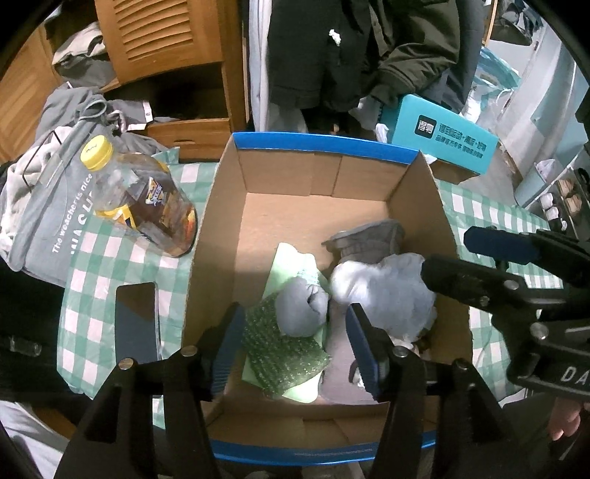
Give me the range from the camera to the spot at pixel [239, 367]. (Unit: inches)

8.9 in

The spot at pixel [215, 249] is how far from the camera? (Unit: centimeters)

20.8 cm

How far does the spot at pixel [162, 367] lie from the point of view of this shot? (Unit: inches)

2.7 in

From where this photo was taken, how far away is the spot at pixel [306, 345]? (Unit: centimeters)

22.1 cm

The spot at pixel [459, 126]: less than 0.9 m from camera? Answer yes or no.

yes

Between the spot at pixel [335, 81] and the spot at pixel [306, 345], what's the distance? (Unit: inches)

20.7 in

